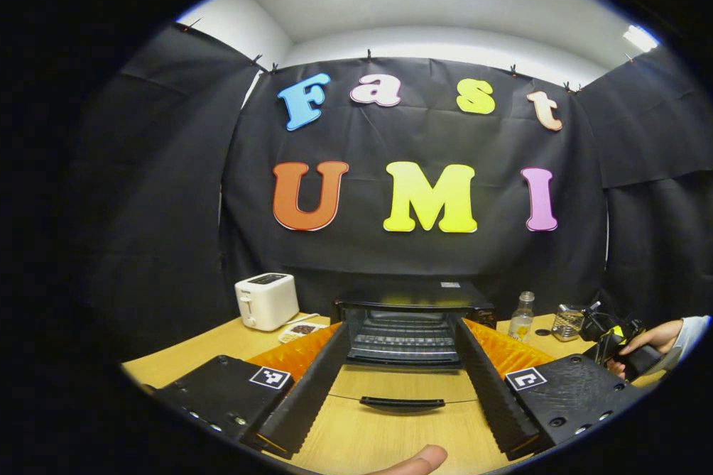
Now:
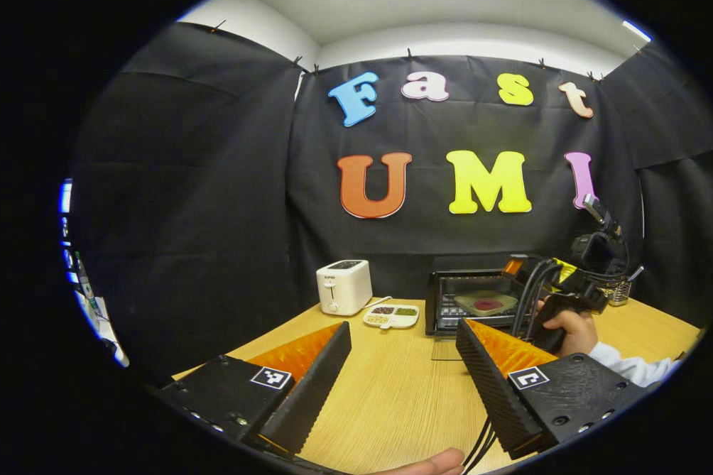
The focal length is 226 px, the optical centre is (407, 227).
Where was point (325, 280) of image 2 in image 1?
[242, 294]
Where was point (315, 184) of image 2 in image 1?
[250, 191]
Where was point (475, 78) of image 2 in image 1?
[433, 83]
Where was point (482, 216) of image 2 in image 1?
[420, 235]
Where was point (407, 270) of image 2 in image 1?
[335, 288]
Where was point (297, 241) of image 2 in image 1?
[232, 249]
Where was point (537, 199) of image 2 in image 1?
[484, 218]
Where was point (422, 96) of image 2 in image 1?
[371, 101]
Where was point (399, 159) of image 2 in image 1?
[335, 168]
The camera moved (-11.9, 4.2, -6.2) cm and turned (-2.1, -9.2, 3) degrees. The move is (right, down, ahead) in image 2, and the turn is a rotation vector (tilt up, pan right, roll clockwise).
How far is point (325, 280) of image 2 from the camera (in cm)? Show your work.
In image 1: (242, 294)
Lens distortion: too large to triangulate
Depth by eye ~ 59.5 cm
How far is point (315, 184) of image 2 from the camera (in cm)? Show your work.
In image 1: (250, 191)
Lens distortion: too large to triangulate
Depth by eye ~ 86.2 cm
